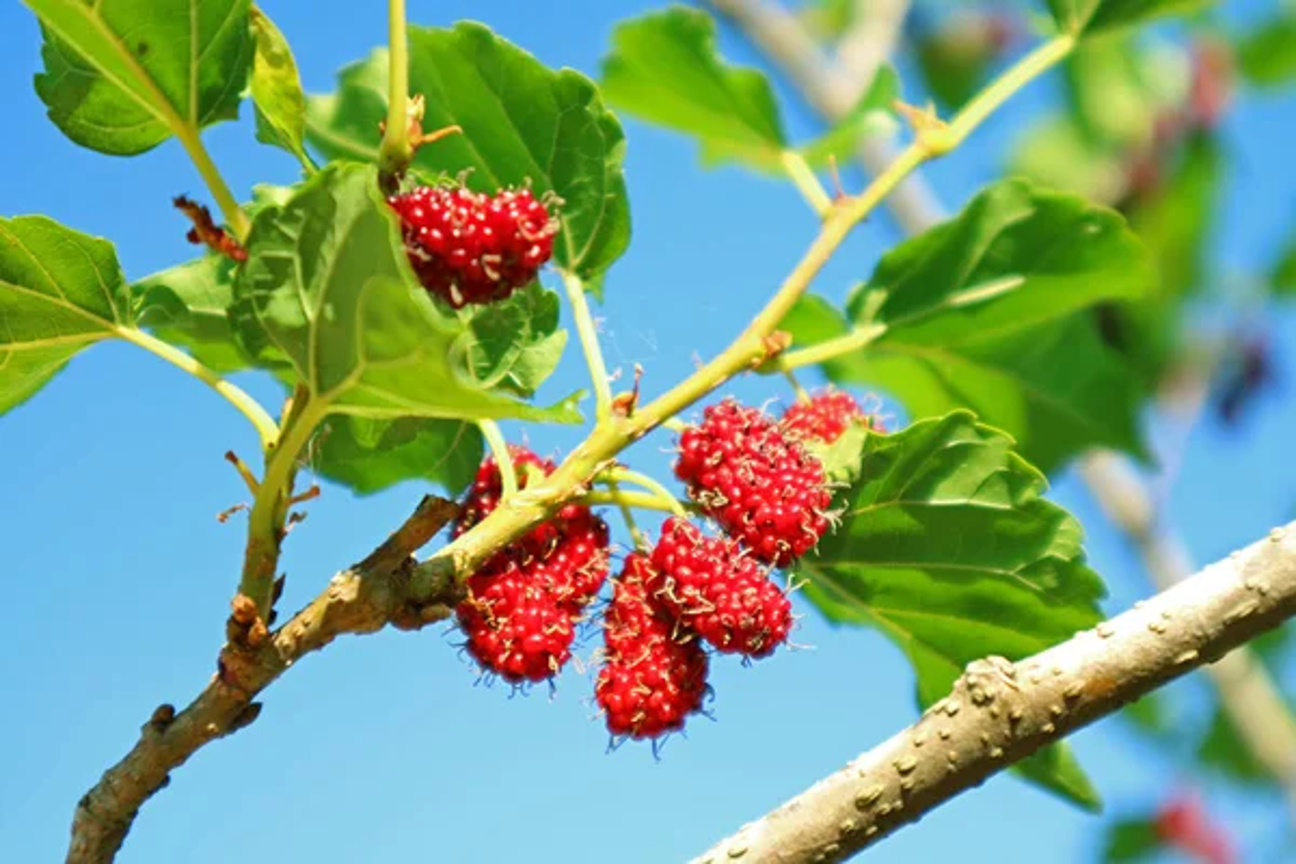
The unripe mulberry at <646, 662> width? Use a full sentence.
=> The physical width of the unripe mulberry at <646, 662> comes out to 0.012 m.
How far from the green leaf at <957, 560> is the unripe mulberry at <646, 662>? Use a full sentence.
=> distance from the unripe mulberry at <646, 662> to the green leaf at <957, 560> is roughly 0.041 m
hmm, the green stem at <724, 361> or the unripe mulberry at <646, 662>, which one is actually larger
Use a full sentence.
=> The larger object between the green stem at <724, 361> and the unripe mulberry at <646, 662> turns out to be the green stem.
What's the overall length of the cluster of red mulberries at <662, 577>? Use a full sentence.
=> Tip to tip, the cluster of red mulberries at <662, 577> measures about 0.050 m.
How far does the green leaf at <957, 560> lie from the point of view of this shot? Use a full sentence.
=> The z-distance from the camera to the green leaf at <957, 560> is 0.280 m.
